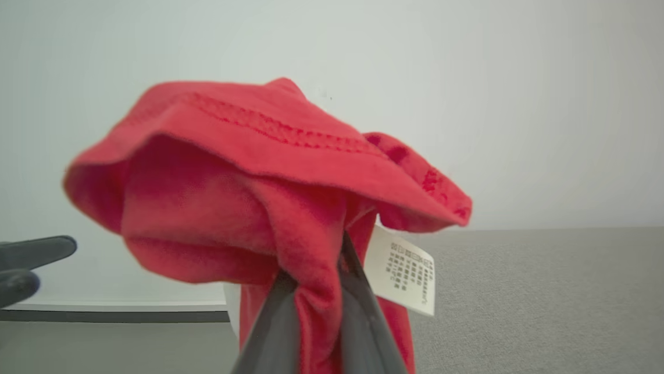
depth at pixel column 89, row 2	21.2 inches
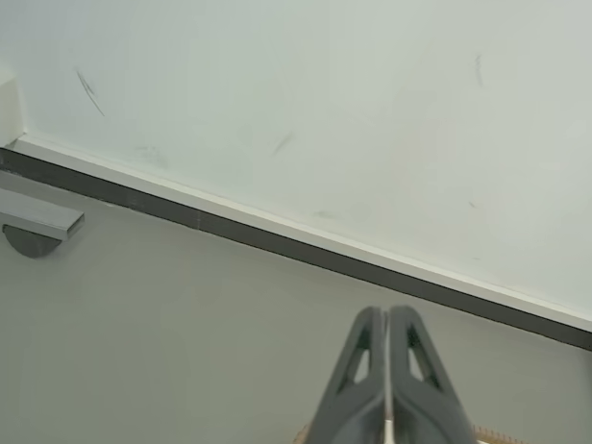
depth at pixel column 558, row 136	22.6 inches
